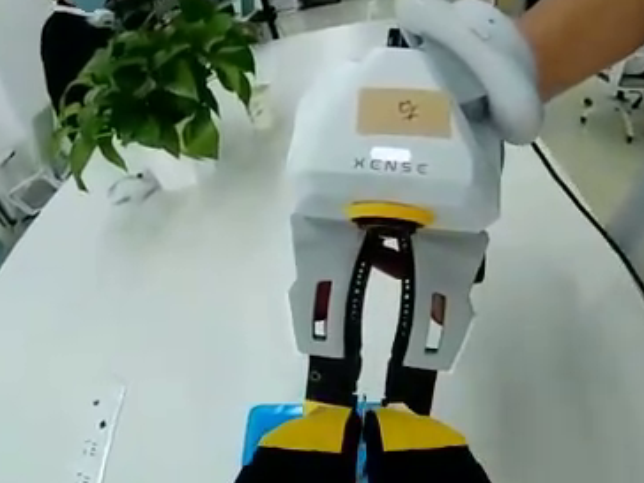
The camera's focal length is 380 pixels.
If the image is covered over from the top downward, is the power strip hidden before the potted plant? No
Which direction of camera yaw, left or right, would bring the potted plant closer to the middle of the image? Left
